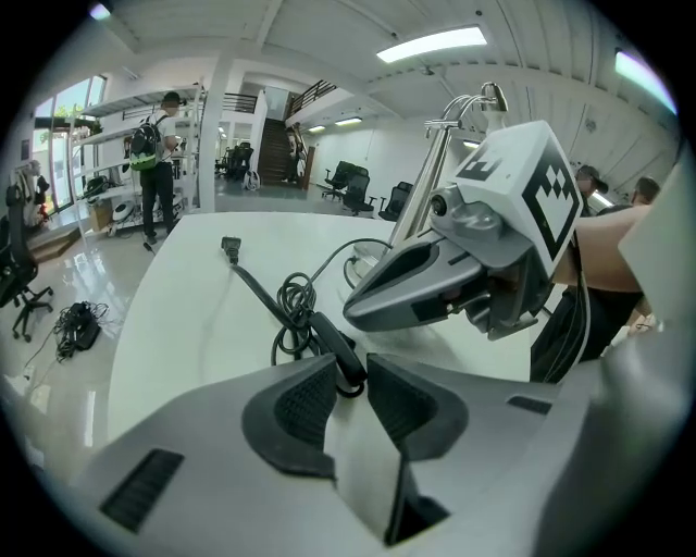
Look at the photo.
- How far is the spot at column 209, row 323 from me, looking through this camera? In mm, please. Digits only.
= 115
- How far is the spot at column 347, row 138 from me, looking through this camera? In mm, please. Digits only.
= 3833
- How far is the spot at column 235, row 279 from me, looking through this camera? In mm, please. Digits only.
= 168
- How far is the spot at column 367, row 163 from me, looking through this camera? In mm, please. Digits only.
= 3624
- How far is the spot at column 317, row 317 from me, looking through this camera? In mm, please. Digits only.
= 126
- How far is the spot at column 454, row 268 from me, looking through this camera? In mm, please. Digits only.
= 85
